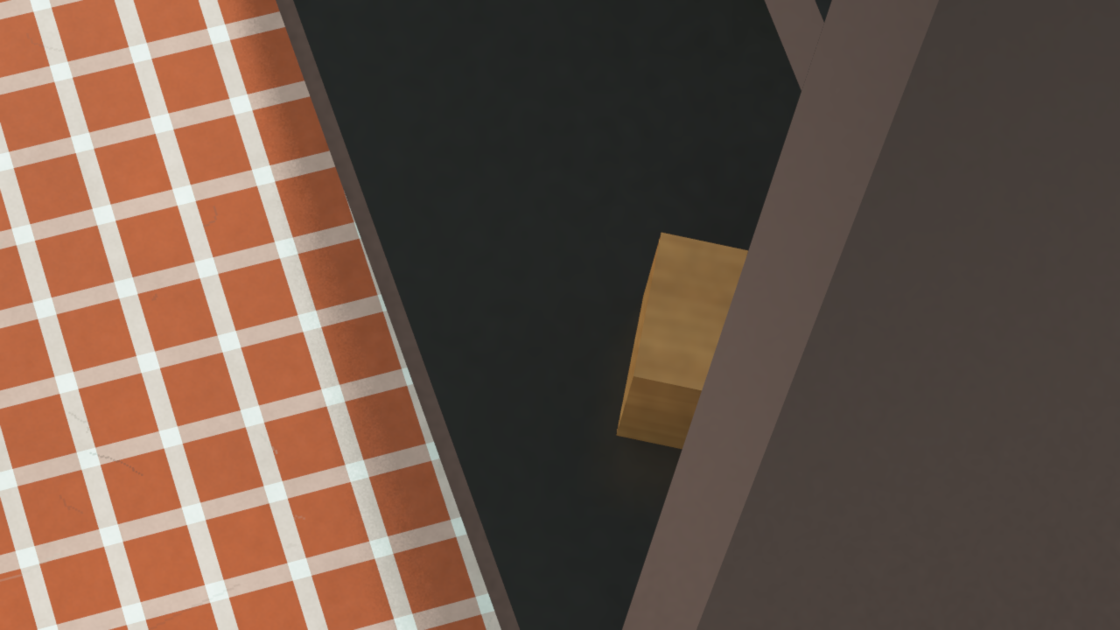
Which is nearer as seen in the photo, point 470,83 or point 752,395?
point 752,395

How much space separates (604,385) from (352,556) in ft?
0.195

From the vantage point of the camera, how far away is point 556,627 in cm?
76.5

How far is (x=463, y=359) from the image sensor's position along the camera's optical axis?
30.90 inches

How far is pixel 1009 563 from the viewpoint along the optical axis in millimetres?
649

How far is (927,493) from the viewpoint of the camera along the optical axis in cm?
59.7

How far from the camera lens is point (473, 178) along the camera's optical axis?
0.800 metres

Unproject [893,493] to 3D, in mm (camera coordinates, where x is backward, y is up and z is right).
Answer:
(-591, -26, 49)

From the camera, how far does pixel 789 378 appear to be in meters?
0.530

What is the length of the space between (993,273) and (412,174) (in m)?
0.295

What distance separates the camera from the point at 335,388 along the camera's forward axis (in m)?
0.799

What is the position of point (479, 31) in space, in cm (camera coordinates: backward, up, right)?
(-81.4, 5.7, -1.6)

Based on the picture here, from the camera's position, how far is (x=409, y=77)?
2.651ft

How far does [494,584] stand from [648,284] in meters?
0.065

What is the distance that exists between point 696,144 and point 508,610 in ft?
0.344

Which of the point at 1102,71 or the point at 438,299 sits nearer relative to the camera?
the point at 1102,71

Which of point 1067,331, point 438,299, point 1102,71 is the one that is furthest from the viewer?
point 438,299

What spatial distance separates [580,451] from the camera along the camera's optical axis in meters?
0.780

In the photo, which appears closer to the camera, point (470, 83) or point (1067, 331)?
point (1067, 331)

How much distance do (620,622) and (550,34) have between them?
0.125m

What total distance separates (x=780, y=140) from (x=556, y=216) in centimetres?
4.9

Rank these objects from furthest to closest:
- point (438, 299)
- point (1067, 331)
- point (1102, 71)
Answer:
1. point (438, 299)
2. point (1067, 331)
3. point (1102, 71)

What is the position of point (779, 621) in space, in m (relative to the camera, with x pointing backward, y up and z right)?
(-0.633, -0.048, 0.034)
